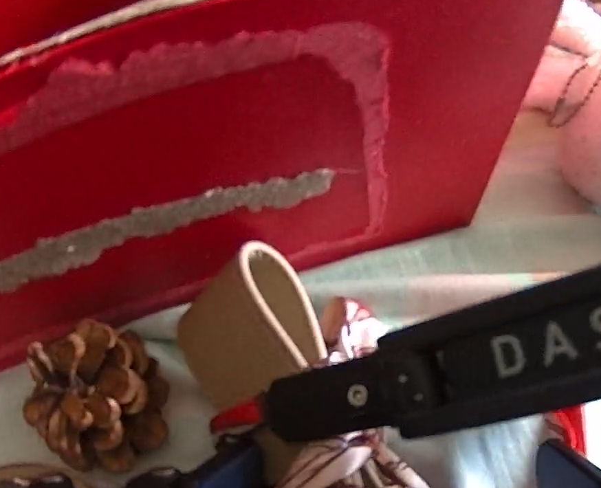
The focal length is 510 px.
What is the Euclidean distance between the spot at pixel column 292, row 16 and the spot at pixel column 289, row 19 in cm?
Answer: 0.1 cm
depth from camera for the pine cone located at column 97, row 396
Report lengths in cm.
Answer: 15.9 cm
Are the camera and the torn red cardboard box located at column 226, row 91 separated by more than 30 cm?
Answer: no
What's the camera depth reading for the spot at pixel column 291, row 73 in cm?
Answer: 13.0 cm
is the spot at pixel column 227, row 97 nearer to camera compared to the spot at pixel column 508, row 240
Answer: yes
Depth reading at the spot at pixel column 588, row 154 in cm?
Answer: 19.5 cm
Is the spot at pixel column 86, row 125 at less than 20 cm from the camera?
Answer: yes
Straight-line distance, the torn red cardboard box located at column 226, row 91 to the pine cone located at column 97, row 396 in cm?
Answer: 10.5 cm
